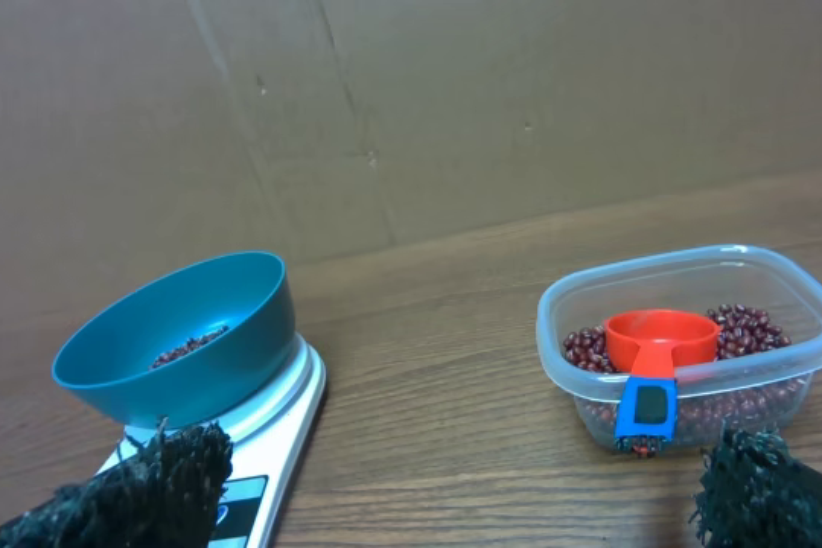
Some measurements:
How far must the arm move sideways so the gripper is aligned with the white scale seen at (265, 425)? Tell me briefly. Something like 14.8 cm left.
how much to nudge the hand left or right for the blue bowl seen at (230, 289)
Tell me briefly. Best guess: 22.1 cm left.
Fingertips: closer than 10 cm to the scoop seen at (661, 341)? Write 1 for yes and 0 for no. 0
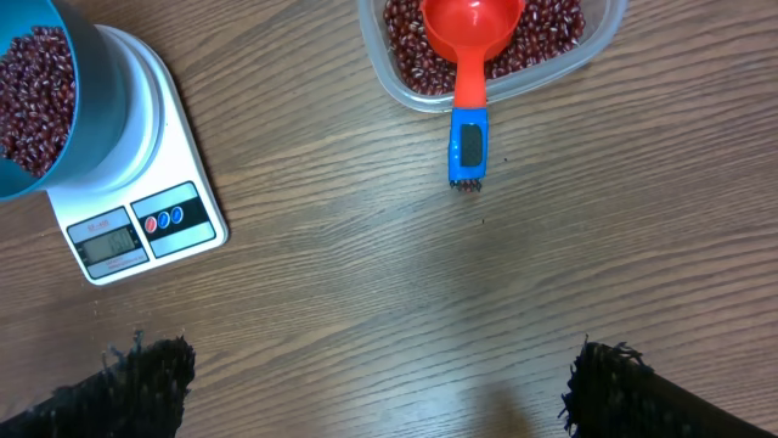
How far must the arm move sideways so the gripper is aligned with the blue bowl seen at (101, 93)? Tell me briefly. Something like 20.6 cm left.
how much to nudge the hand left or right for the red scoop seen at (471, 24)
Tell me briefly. Best guess: 5.7 cm right.
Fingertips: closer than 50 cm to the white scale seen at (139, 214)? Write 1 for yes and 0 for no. 1
